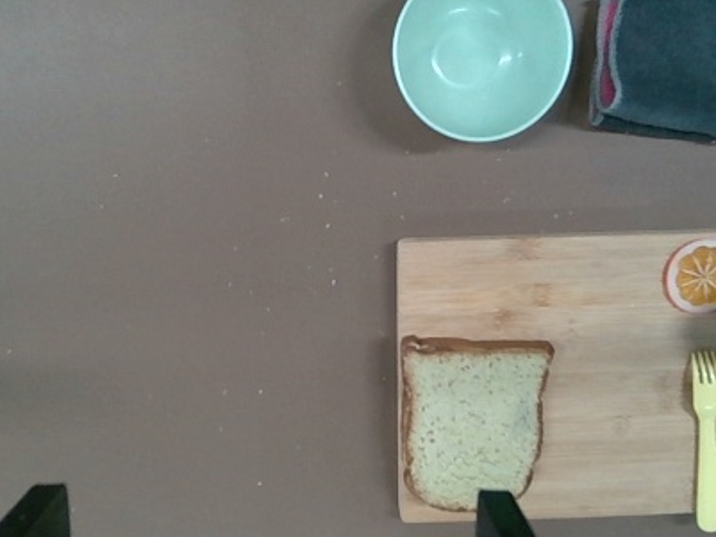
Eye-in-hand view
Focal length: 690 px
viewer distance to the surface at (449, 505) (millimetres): 562
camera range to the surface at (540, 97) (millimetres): 474
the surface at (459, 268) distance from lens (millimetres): 532
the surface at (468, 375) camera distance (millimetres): 528
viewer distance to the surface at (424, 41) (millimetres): 487
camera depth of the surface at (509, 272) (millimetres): 535
